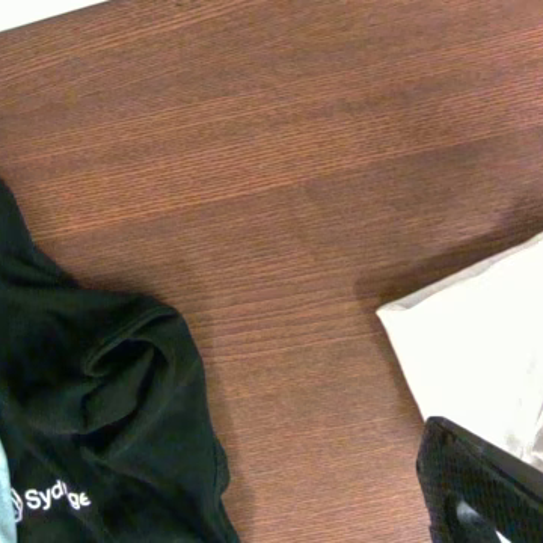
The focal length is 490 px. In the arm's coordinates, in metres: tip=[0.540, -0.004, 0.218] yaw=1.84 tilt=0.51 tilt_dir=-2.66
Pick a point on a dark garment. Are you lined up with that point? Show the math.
Dark garment: at (85, 359)
Going straight down, the gripper lands at: (240, 340)
Offset right in the picture ≈ -0.087 m
Offset up in the picture ≈ -0.009 m
Picture right, in the arm's axes = (cos(yaw), sin(yaw)) = (cos(1.84), sin(1.84)) = (-0.266, 0.964)
Picture up, in the arm's axes = (-sin(yaw), cos(yaw)) = (-0.964, -0.266)
Move = offset right × picture right + offset up × picture up = -0.087 × (-0.266, 0.964) + (-0.009) × (-0.964, -0.266) = (0.032, -0.081) m
Target = tip + move = (0.540, -0.004) + (0.032, -0.081) = (0.572, -0.085) m
Length of the move = √(0.032² + (-0.081)²) = 0.087 m
Lined up (within 0.02 m)? 0.087 ≥ 0.02, so no
